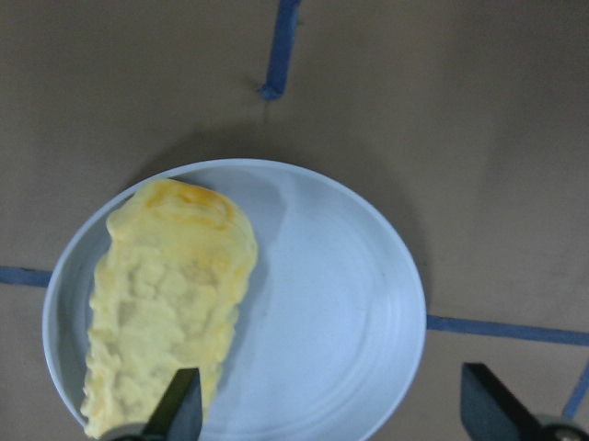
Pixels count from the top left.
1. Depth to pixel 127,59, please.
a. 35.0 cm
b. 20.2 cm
b
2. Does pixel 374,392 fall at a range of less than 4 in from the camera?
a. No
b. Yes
a
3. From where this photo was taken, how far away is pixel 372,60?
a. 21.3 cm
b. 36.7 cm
a
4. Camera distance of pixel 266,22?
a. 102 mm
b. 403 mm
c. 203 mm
c
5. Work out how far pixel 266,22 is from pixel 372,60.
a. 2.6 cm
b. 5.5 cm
b
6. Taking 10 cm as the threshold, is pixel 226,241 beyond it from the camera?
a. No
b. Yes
b
